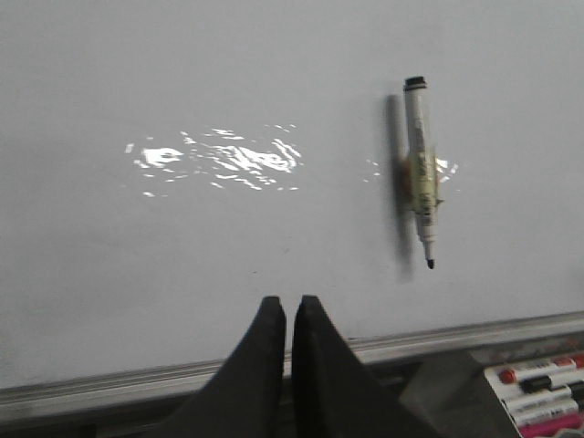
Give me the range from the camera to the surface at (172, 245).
~27.4 cm
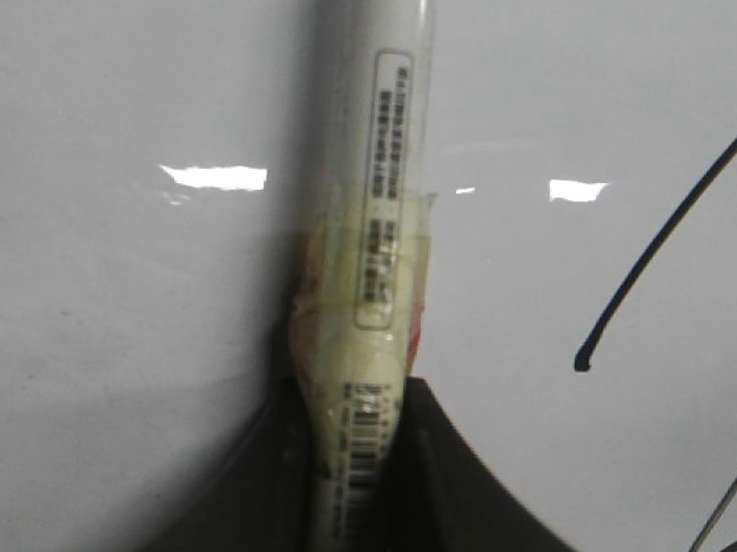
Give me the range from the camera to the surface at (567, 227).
~15.3 cm
